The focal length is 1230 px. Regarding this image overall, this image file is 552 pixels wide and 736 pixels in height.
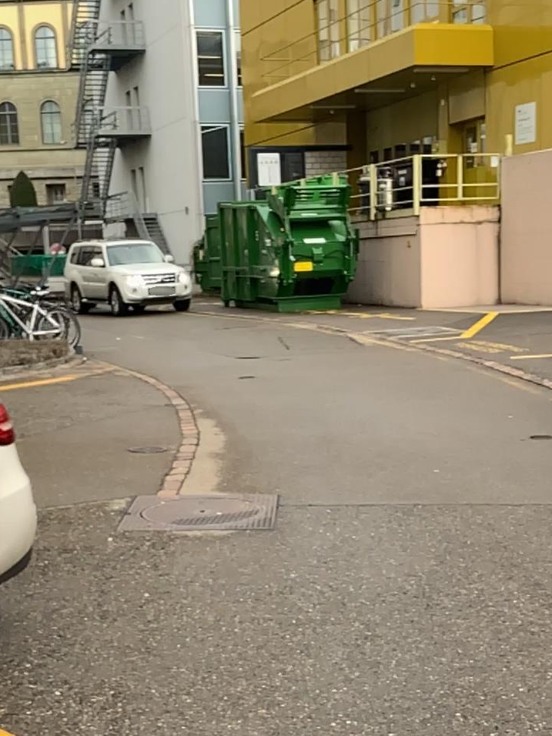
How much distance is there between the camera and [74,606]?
482 centimetres

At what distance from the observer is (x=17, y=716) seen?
12.7ft

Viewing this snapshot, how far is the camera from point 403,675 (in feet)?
13.6

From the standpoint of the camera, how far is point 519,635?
453 centimetres

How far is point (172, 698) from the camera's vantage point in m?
3.98
